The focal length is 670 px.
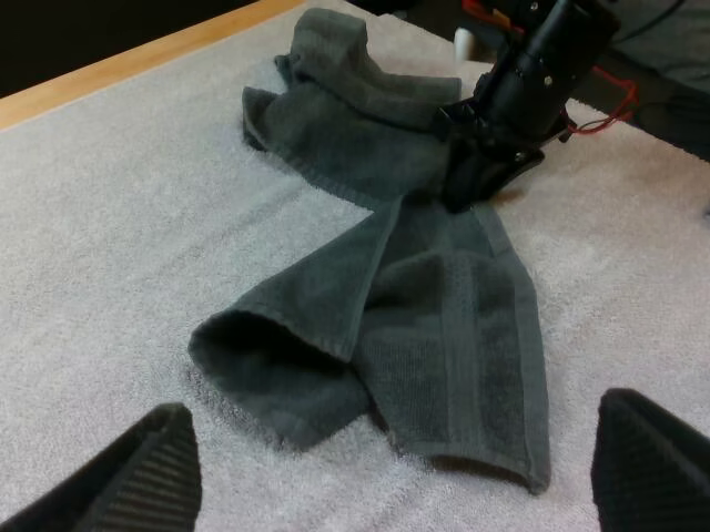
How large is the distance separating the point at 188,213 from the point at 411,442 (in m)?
0.27

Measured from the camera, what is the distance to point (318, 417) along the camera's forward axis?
0.42 metres

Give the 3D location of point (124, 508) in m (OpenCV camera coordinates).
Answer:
(-0.027, 0.026, 0.077)

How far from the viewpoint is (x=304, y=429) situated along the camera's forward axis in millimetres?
413

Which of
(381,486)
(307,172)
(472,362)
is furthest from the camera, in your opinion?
(307,172)

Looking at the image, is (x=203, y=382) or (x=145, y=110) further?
(x=145, y=110)

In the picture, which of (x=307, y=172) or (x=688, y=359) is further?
(x=307, y=172)

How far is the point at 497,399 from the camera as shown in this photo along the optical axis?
1.414ft

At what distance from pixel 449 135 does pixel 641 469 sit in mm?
445

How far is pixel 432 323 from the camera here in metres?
0.46

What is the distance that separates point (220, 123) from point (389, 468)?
37.8cm

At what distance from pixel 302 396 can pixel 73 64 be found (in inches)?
19.48

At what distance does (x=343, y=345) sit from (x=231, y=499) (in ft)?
0.36

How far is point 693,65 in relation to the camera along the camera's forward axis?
798mm

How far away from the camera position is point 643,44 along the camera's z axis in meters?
0.82

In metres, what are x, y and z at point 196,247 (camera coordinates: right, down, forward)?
(-0.133, -0.023, 0.520)

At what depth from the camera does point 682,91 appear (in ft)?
2.44

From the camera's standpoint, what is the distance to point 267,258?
0.51 metres

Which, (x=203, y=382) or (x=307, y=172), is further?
(x=307, y=172)

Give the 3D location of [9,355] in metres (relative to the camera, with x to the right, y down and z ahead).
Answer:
(-0.236, 0.051, 0.446)

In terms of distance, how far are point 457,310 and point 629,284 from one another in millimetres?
137

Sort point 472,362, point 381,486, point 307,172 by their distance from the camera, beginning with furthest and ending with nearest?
point 307,172 > point 472,362 > point 381,486

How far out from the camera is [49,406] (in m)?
0.42
